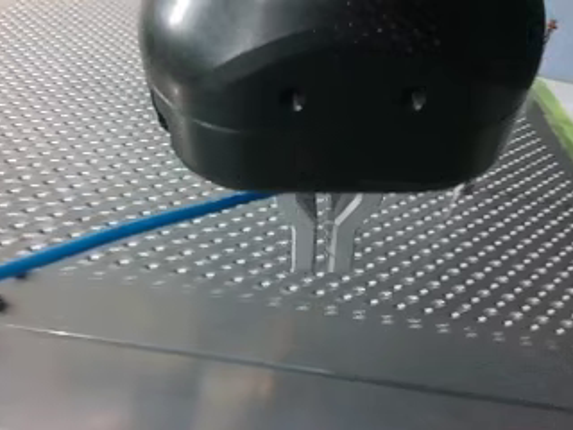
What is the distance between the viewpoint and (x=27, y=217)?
39.7 cm

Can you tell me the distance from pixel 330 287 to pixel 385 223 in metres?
0.106

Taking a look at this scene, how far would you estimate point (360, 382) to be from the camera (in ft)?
1.077

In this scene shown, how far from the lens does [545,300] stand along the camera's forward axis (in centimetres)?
42.6

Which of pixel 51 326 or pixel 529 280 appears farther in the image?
pixel 529 280

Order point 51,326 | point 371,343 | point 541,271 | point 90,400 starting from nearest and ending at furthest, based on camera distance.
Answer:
1. point 90,400
2. point 51,326
3. point 371,343
4. point 541,271

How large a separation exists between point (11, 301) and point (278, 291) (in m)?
0.169

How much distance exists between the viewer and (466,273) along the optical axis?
437 millimetres

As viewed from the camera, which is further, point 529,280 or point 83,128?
point 83,128

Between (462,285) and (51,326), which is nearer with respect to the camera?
(51,326)

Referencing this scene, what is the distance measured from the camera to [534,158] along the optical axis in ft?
2.100

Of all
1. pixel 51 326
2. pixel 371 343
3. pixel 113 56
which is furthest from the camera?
pixel 113 56

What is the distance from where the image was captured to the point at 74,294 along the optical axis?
0.344m

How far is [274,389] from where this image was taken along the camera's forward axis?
31.2 cm

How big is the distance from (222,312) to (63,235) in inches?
5.19

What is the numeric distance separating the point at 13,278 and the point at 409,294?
27.1 cm

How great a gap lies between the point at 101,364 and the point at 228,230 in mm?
154

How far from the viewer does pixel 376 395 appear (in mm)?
322

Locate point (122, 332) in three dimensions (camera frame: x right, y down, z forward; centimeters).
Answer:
(-9.9, 7.1, 32.7)

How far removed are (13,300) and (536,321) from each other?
359 millimetres

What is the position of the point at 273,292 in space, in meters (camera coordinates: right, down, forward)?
(-0.009, 0.054, 0.377)

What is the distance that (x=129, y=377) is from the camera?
0.301m

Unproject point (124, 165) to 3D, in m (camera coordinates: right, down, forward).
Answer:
(-0.141, -0.043, 0.476)
